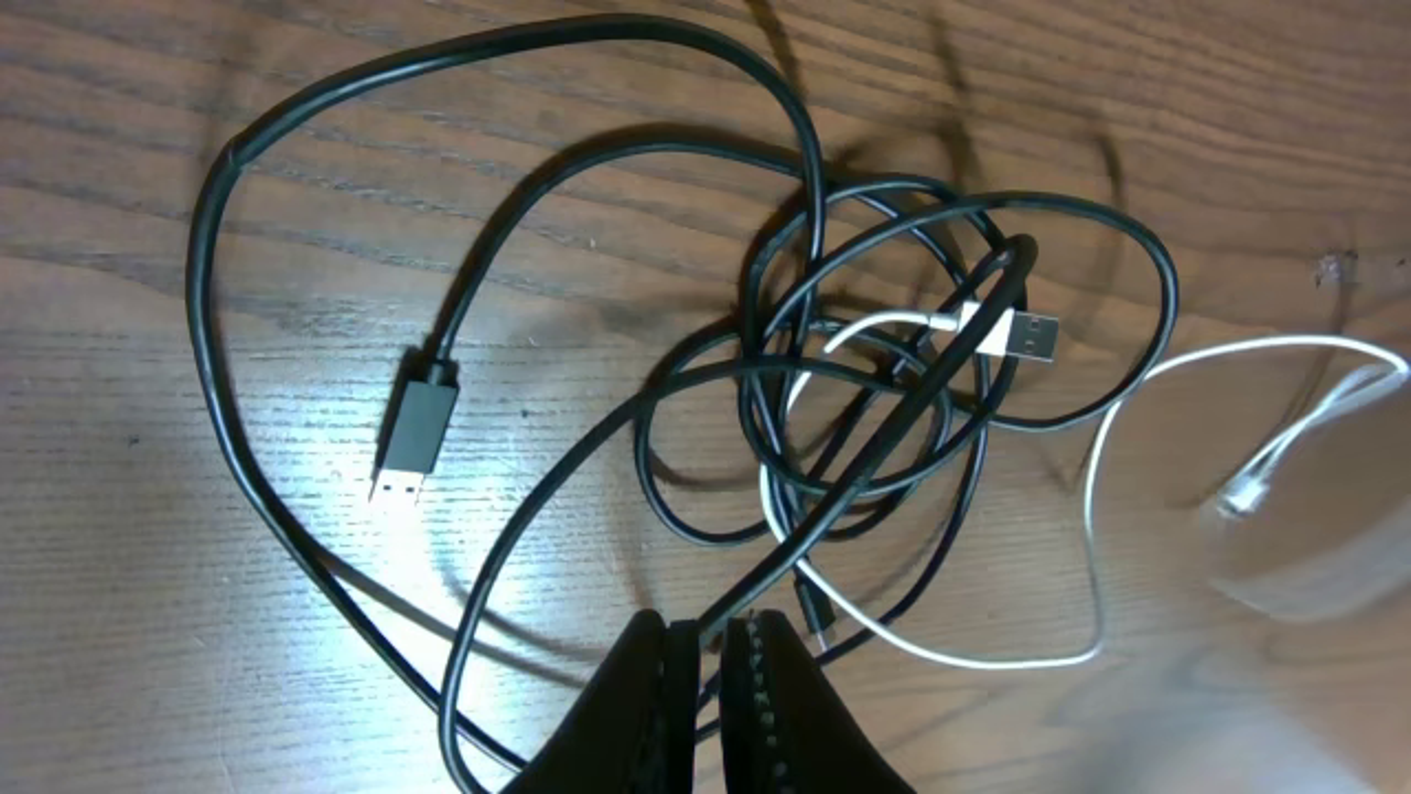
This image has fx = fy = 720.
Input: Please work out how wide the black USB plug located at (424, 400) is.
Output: roughly 0.6in
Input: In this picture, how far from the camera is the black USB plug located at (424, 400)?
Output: roughly 7.4in
